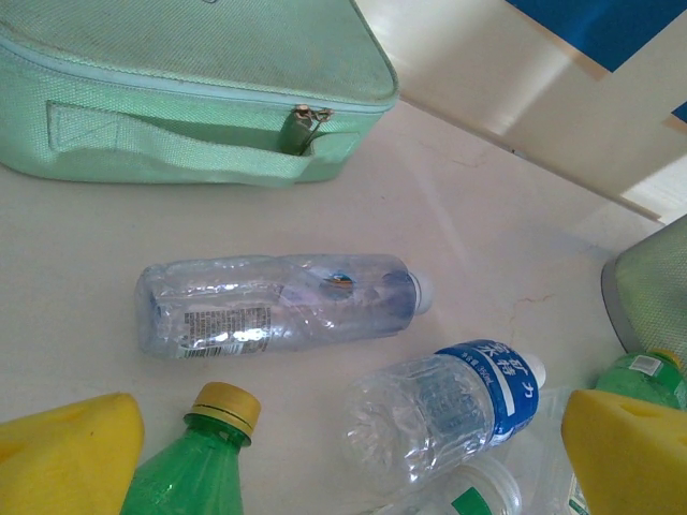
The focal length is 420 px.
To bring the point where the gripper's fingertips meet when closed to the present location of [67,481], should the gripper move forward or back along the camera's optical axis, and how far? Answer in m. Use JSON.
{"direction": "back", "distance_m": 0.022}

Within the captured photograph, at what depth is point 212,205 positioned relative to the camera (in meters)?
0.29

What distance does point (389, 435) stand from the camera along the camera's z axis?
0.676 ft

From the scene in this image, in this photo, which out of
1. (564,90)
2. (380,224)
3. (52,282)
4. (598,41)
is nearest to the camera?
(52,282)

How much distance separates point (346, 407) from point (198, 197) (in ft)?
0.55

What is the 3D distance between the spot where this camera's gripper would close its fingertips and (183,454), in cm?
11.1

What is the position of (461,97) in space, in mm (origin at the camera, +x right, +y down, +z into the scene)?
(147, -201, 528)

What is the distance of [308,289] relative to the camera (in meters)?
0.23

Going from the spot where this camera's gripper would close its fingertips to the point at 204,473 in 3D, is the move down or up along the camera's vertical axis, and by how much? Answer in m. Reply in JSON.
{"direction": "down", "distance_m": 0.051}

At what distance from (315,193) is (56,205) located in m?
0.17

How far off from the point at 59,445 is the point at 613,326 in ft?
1.71

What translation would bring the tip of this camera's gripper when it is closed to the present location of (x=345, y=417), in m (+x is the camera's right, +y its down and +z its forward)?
(-0.001, 0.056, 0.144)

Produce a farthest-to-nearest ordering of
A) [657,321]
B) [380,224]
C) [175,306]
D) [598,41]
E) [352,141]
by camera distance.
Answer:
[598,41], [657,321], [380,224], [352,141], [175,306]

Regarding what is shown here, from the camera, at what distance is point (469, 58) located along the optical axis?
0.49m

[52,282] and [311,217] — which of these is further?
[311,217]

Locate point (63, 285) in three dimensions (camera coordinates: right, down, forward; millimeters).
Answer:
(-146, 15, 218)

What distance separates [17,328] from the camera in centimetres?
19.9

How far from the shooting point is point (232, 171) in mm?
261

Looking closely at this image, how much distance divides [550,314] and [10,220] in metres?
0.43

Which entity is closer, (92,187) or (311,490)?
(311,490)

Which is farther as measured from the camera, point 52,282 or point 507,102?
point 507,102

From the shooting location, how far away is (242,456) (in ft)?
0.71

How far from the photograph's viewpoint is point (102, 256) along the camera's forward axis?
23.5 cm

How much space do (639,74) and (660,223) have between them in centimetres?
31.7

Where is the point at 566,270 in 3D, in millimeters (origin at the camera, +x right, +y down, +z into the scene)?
(249, 16, 470)

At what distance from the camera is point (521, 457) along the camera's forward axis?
30.6 cm

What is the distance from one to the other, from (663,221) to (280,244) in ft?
2.44
